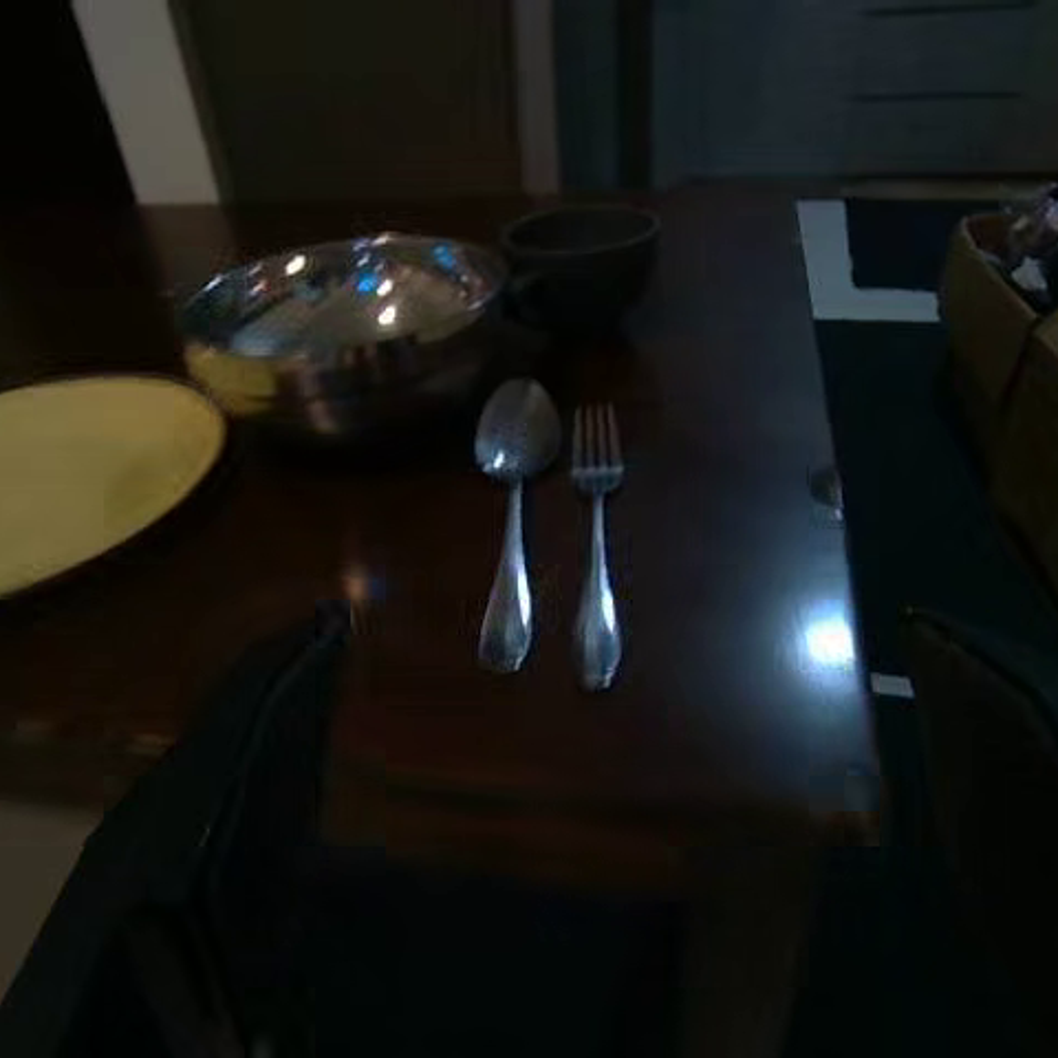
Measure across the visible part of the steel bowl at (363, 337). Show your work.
True size ≈ 15.4 cm
Endpoints: (188, 367), (501, 314)
Apparent size = √((501 − 188)² + (367 − 314)²) = 317 px
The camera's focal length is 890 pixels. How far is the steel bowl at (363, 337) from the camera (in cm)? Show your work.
Distance = focal length × true size ÷ apparent size = 890 × 15.4 ÷ 317 = 43.2 cm
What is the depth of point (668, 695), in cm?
30.6
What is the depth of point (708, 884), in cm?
29.3
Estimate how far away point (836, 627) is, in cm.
32.6
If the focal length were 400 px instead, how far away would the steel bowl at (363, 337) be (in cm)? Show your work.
Distance = focal length × true size ÷ apparent size = 400 × 15.4 ÷ 317 = 19.4 cm
